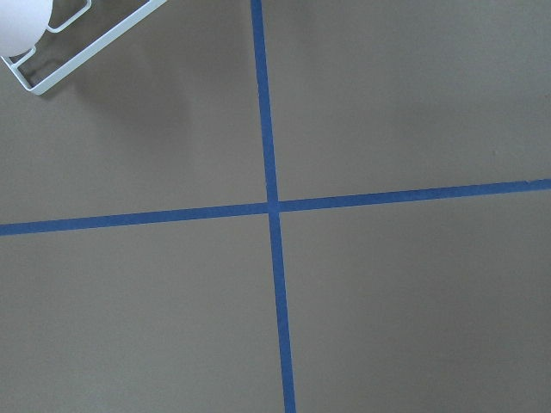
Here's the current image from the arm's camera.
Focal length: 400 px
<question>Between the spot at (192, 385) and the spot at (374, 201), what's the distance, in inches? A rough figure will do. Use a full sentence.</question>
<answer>The real-world distance between the spot at (192, 385) and the spot at (374, 201) is approximately 9in.</answer>
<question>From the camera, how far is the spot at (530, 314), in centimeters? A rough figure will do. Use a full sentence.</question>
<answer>From the viewpoint of this photo, the spot at (530, 314) is 37cm away.</answer>
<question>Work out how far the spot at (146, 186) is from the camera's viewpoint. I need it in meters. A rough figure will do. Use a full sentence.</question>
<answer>The estimated depth of the spot at (146, 186) from the camera is 0.37m.</answer>
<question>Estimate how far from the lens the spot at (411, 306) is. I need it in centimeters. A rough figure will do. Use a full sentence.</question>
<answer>The range from the camera to the spot at (411, 306) is 37cm.</answer>
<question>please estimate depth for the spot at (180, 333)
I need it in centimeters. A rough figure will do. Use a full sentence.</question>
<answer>The spot at (180, 333) lies at roughly 37cm from the camera.</answer>
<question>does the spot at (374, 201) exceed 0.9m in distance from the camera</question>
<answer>No</answer>
